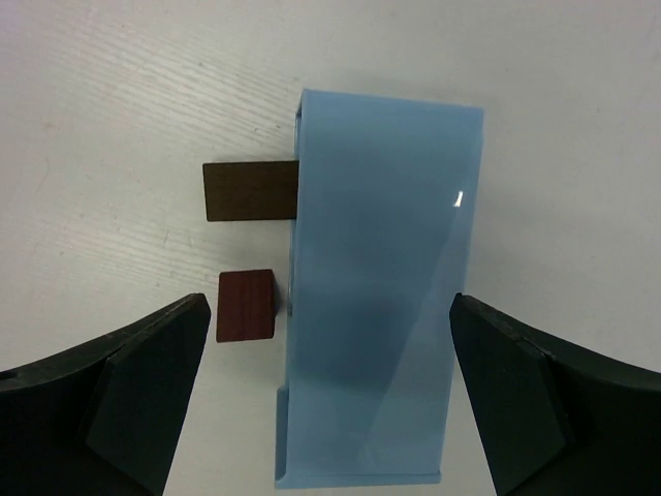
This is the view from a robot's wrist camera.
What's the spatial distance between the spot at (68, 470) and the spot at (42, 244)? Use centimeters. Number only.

18.2

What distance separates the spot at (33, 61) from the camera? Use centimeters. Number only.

19.7

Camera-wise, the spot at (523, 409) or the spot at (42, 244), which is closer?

spot at (523, 409)

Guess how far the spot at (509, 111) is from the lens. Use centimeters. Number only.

22.2

